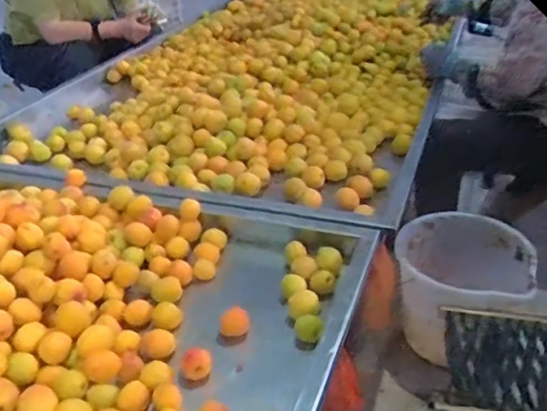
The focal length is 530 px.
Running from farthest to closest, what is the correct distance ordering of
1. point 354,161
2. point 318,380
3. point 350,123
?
point 350,123 > point 354,161 > point 318,380

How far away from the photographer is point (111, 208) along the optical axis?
913mm

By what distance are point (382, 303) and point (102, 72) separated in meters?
1.09

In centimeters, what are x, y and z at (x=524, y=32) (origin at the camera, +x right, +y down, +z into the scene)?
(51.3, -35.4, 107.7)

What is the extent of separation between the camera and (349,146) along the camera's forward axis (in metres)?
1.10

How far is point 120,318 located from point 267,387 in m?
0.24

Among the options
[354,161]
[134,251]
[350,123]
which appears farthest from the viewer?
[350,123]

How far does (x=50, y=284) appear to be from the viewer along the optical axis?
71.7cm

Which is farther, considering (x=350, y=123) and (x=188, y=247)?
(x=350, y=123)

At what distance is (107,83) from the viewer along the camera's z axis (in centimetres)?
165.5

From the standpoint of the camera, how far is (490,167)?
1.30 meters

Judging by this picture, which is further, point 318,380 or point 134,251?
point 134,251

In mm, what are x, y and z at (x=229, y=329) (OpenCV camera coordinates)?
(-60, 168, 719)

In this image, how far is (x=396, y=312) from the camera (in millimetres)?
1166

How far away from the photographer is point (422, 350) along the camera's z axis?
3.647ft

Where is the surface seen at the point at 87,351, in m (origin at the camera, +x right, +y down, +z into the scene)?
(-0.229, 0.181, 0.652)

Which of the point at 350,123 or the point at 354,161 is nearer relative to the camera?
the point at 354,161

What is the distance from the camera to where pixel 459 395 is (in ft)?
2.59

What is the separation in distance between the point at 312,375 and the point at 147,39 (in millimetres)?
1413

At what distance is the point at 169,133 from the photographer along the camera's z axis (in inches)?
44.34

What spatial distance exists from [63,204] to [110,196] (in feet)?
0.25

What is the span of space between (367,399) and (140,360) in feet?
1.81

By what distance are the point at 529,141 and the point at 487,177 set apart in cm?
13.2
